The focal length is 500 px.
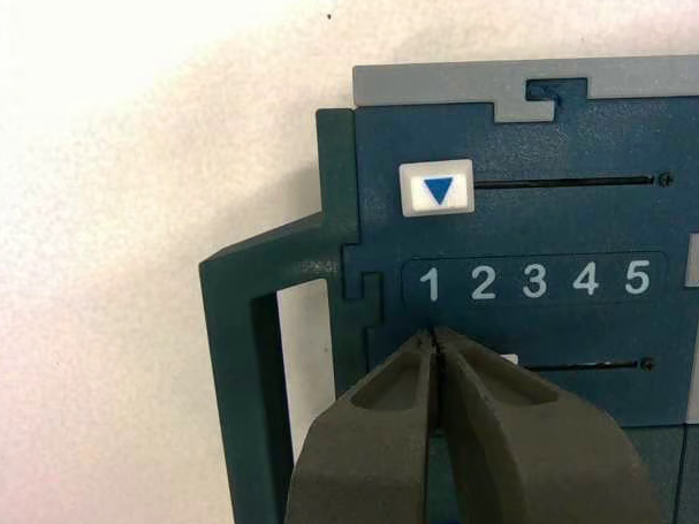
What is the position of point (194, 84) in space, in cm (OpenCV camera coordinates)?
(-6.6, -7.7, 22.3)

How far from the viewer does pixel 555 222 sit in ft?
0.443

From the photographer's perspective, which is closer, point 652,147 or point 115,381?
point 652,147

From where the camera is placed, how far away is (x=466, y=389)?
98mm

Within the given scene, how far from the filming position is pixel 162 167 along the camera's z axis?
0.233 meters

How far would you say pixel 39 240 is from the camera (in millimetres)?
247

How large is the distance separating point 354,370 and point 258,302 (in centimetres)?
3.6

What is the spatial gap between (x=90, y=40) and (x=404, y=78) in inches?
6.34

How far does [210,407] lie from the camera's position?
0.260 metres

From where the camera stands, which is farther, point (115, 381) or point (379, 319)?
point (115, 381)

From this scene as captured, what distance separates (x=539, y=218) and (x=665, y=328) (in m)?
0.052

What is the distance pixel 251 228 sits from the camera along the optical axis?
23.6cm

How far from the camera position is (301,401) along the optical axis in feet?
0.833

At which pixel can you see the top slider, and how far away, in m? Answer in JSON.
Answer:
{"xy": [437, 188], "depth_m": 0.121}

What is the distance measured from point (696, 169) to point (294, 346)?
0.183 metres

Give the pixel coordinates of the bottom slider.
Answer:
(509, 359)

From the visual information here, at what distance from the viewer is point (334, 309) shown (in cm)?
14.8

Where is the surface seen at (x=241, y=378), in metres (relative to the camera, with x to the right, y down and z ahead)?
(-0.032, 0.036, 0.156)

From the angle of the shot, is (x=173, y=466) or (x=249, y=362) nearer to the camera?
(x=249, y=362)
